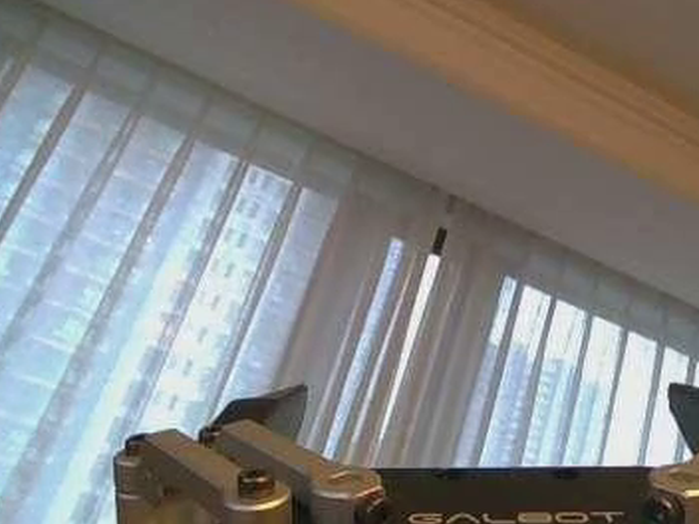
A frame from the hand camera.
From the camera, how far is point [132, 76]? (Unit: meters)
2.698 m
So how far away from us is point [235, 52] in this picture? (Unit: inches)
90.1 in
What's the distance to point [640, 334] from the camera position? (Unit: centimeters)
310.9 cm
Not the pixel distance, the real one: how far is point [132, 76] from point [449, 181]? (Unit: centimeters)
112.4 cm
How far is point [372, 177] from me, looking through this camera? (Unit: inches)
113.7 in
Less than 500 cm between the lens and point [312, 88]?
Yes
